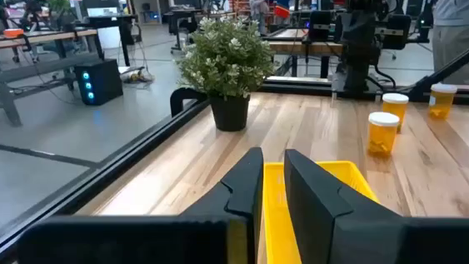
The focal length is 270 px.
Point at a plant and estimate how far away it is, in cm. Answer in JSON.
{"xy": [225, 65], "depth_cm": 46.8}
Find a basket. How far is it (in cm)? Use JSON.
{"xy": [281, 248], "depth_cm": 28.5}
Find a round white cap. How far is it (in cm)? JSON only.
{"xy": [445, 88], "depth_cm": 55.6}
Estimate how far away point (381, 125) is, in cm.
42.3
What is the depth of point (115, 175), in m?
0.413
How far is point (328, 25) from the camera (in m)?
0.590
